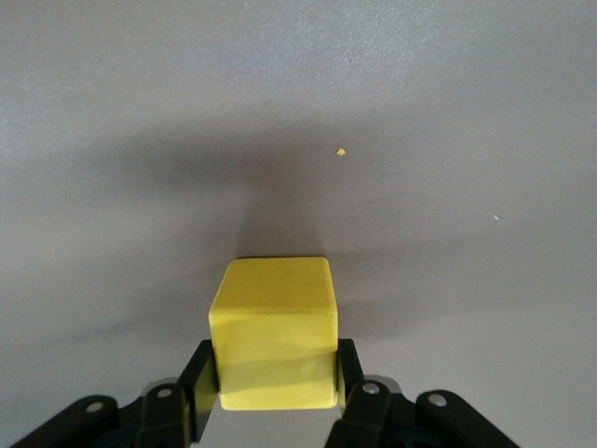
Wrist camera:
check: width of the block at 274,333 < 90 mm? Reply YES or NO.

YES.

